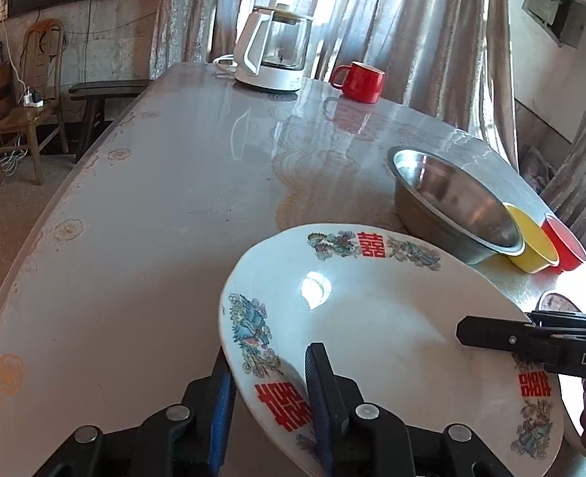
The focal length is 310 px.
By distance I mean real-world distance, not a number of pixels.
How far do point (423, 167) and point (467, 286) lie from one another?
0.555ft

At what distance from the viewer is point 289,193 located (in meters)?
0.292

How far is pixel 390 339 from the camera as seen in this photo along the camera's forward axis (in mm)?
163

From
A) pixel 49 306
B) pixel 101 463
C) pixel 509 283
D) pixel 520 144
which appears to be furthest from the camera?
pixel 520 144

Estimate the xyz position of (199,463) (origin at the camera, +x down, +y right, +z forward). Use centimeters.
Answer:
(5.1, -2.1, 5.5)

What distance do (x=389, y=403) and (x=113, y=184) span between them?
272 mm

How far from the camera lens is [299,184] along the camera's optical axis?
1.011ft

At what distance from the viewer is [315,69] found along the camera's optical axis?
1.618 m

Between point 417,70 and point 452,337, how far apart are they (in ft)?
6.041

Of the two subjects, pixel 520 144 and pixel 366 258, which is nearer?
pixel 366 258

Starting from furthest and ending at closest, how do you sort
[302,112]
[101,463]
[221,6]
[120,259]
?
[221,6] > [302,112] > [120,259] > [101,463]

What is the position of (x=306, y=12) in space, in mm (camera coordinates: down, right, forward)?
(-1253, 99, 1374)

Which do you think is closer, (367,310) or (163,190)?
(367,310)

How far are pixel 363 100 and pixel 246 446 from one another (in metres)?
0.691

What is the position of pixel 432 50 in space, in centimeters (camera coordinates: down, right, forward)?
(-112.0, 83.3, 144.4)

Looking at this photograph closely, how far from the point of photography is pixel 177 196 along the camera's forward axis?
249mm

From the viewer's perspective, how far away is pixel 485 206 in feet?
1.033

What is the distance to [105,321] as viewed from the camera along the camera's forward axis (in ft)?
0.498

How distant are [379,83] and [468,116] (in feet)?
4.346

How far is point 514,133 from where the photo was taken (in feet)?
5.373

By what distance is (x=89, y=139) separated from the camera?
149.1cm

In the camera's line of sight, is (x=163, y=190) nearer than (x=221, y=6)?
Yes

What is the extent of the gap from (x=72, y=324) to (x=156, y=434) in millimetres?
128
